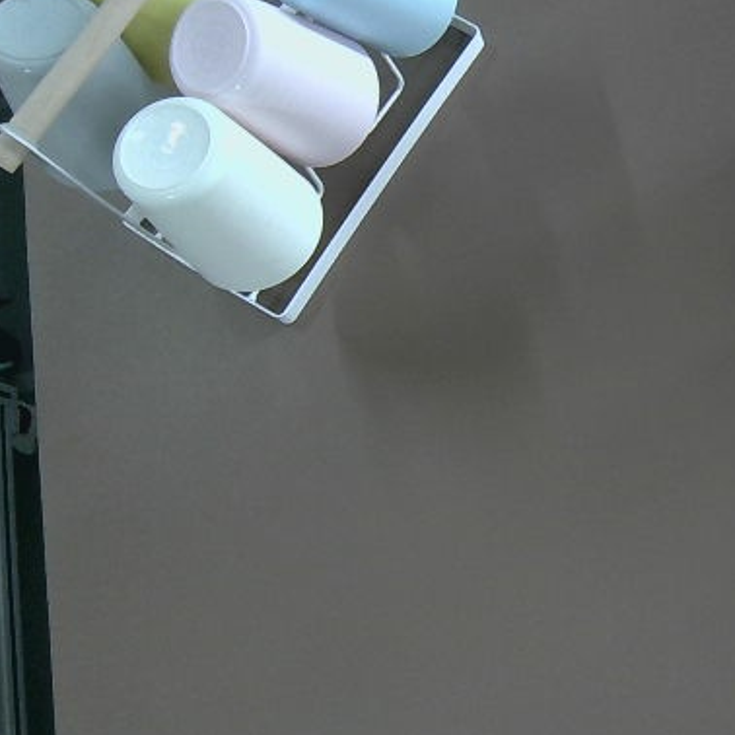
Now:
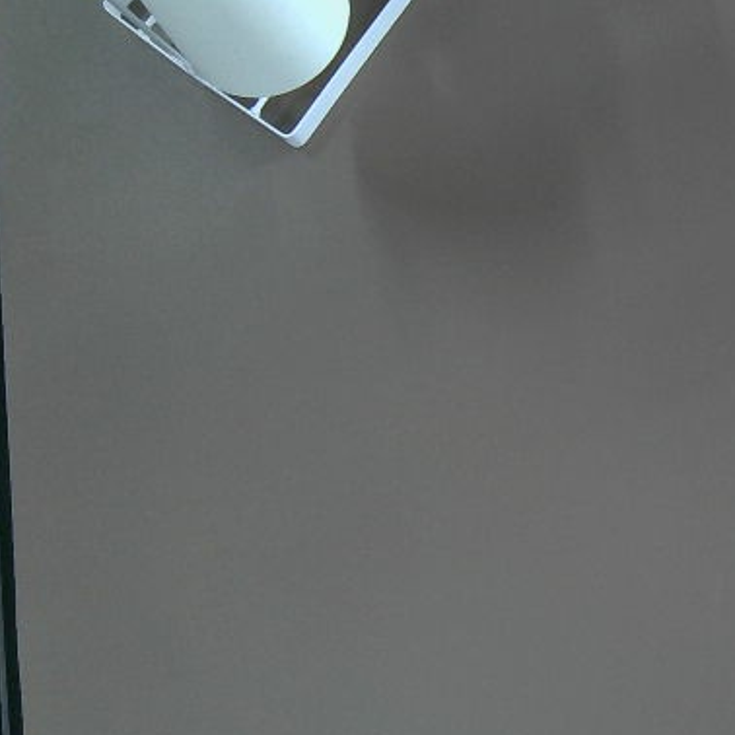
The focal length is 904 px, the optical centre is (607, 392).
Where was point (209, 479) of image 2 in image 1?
[221, 616]
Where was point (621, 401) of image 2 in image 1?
[574, 517]
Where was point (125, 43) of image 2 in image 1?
[140, 250]
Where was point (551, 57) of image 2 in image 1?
[496, 233]
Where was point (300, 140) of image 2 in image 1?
[290, 318]
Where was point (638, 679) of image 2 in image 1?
out of view
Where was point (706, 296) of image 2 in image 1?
[641, 421]
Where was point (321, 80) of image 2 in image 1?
[304, 271]
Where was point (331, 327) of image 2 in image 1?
[322, 474]
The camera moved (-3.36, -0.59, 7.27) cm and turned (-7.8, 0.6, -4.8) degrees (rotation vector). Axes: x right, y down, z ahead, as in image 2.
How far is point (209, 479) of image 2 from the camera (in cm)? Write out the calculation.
In image 1: (221, 616)
Lens distortion: small
With the camera's turn undone = (221, 616) rotated by (7.8, -0.6, 4.8) degrees = (206, 457)
Disparity in y = 457 - 479 = -22 px
Pixels from centre = 457 - 392 = 65 px
Depth = (focal length × move down - pixels from centre × move ahead) / disparity = (904 × (-0.59) - 65 × 7.27) / (-22) = (-533.36 - 472.55) / (-22) = -1005.91 / (-22) = 45.7 cm
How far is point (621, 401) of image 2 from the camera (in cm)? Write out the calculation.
In image 1: (574, 517)
Lens distortion: small
With the camera's turn undone = (574, 517) rotated by (7.8, -0.6, 4.8) degrees = (560, 390)
Disparity in x = 560 - 621 = -61 px
Pixels from centre = 560 - 607 = -47 px
Depth = (focal length × move right - pixels from centre × move ahead) / disparity = (904 × (-3.36) - (-47) × 7.27) / (-61) = (-3037.44 - (-341.69)) / (-61) = -2695.75 / (-61) = 44.2 cm
